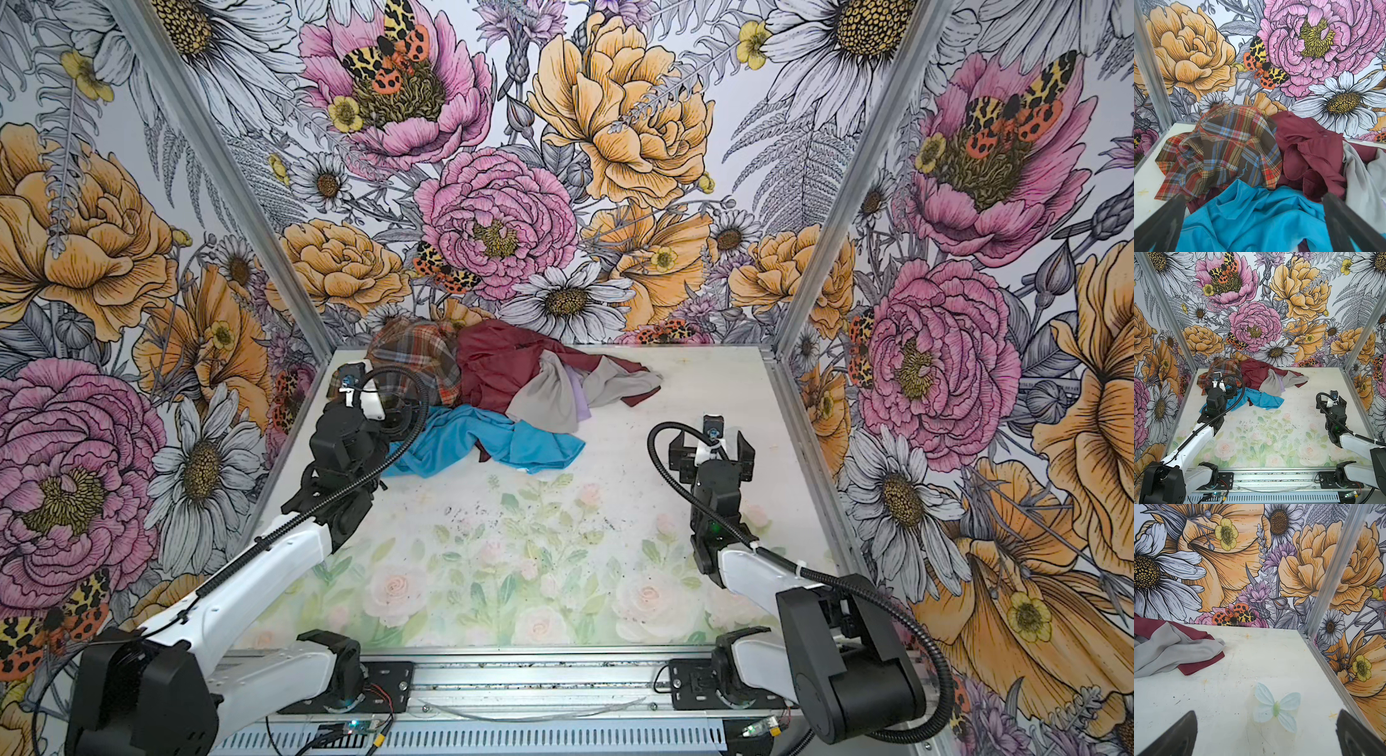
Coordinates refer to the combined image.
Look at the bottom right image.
Input: I want to know how far pixel <1149, 564> is from the camera. (in cm)
Output: 39.9
Input: Please tell me the depth of pixel <1149, 527> as seen from the camera. (in cm)
Output: 36.2
Input: pixel <1185, 709> or pixel <1187, 514> nearer to camera
Output: pixel <1185, 709>
Input: Where along the depth axis is pixel <1384, 691>, counting from the camera in cm?
Output: 30.5
